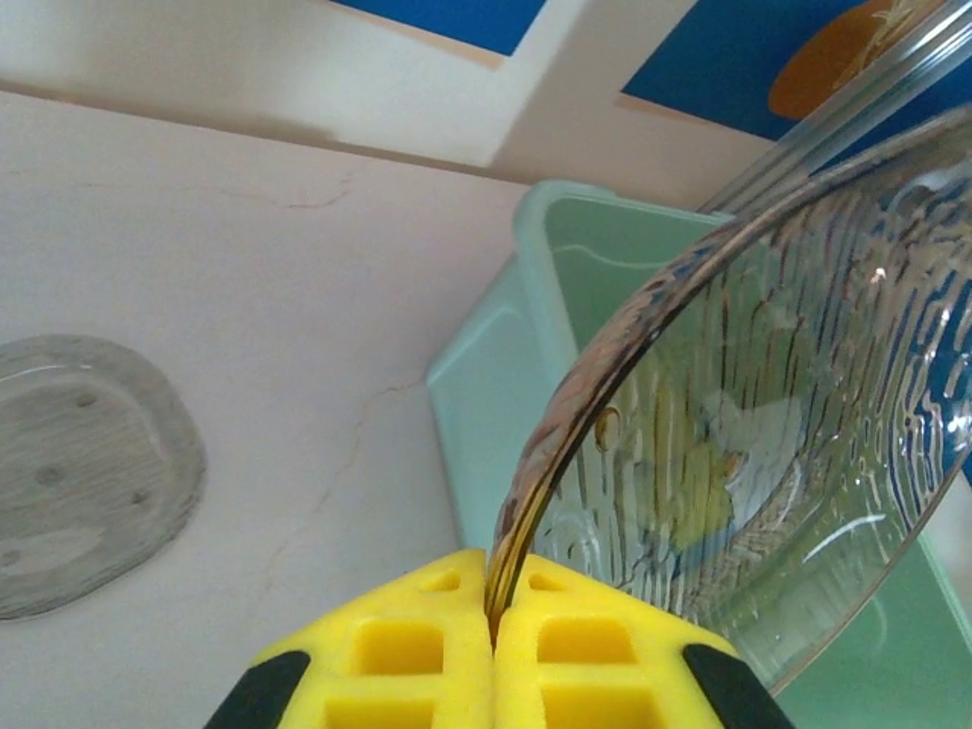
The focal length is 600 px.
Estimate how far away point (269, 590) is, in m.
0.354
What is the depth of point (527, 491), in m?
0.074
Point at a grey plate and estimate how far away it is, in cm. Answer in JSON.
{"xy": [102, 459], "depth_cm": 34.0}
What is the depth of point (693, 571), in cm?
15.6
